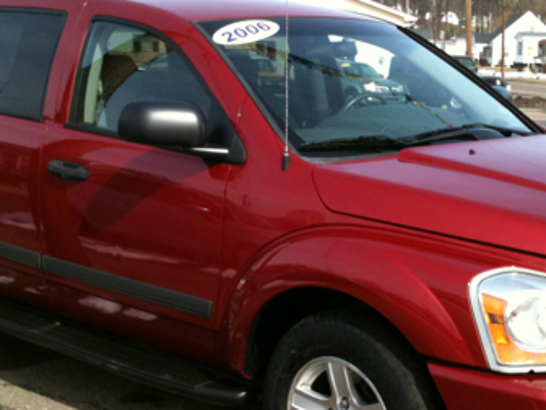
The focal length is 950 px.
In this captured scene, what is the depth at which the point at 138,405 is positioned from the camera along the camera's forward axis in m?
4.57

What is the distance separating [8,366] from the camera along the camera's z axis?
16.9 ft

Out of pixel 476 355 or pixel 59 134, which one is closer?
pixel 476 355

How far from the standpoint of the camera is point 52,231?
4.19 metres

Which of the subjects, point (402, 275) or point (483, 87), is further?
point (483, 87)

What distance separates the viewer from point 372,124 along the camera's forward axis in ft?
12.2

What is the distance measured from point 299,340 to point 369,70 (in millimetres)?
1361

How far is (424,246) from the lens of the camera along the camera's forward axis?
117 inches

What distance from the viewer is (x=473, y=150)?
11.7 feet

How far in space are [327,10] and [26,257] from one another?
182 cm

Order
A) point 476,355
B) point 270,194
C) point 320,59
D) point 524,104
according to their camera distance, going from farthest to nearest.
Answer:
point 524,104, point 320,59, point 270,194, point 476,355

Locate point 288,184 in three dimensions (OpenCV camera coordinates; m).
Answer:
(0.05, -0.07, 3.36)

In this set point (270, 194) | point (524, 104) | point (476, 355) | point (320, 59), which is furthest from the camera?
point (524, 104)

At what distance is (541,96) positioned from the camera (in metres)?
39.4

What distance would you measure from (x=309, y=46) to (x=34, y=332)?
1759mm

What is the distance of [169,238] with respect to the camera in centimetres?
370

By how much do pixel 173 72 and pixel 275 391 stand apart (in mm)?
1356

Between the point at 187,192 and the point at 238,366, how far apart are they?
683 millimetres

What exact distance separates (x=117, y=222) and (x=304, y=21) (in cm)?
121

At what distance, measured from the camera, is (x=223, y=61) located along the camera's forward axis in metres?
3.74

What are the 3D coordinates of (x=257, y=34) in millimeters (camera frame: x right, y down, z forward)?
(-63, -697, 3937)

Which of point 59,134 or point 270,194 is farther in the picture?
point 59,134

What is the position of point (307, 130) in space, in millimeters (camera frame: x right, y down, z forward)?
(131, -277, 3574)
